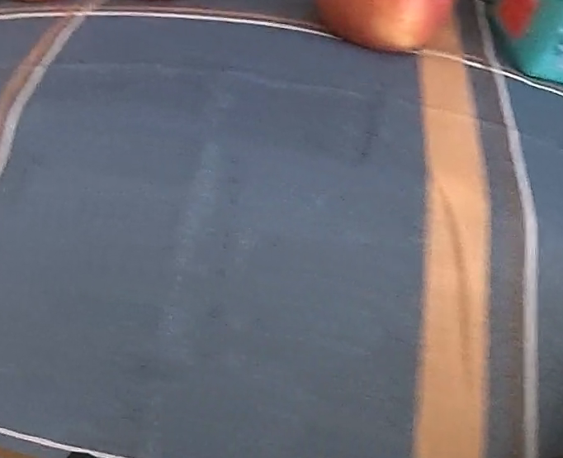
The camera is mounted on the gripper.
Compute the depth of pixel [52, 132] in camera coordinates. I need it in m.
The camera is 0.211 m from pixel [52, 132].
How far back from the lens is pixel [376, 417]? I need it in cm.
Depth: 15.7 cm.
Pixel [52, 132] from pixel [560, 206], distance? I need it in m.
Looks like 0.230 m.
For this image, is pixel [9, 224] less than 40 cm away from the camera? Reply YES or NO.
YES
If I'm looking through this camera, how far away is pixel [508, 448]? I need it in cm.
I'd estimate 15.3 cm.
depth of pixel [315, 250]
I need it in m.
Approximately 0.185 m.
